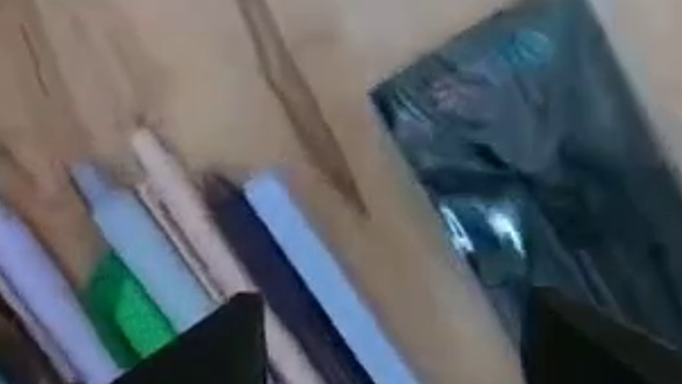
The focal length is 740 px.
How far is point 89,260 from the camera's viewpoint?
0.661ft

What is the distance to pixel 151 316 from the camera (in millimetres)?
202

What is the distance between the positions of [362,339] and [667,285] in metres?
0.082

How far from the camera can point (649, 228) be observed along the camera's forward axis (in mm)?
195

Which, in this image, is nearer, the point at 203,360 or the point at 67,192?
the point at 203,360

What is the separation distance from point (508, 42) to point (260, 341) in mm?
124

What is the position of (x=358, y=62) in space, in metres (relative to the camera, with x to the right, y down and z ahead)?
(0.004, -0.034, 0.192)

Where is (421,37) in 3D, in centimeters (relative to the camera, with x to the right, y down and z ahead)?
(2.1, -4.0, 19.1)

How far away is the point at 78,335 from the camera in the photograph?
0.204 metres

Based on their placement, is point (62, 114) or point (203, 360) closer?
point (203, 360)

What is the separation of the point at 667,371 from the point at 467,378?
0.129m

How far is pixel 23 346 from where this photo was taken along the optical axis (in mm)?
205

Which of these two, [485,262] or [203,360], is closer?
[203,360]

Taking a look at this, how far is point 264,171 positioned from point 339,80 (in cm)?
3.1

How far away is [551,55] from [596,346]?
0.121 meters

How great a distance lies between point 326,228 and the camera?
0.652ft

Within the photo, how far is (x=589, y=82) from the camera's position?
19.1 centimetres

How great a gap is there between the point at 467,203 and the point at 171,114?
0.081 m

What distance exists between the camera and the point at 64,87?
0.637 ft

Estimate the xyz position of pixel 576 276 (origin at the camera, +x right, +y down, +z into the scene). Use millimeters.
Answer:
(62, 22, 197)

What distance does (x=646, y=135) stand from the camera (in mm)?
194
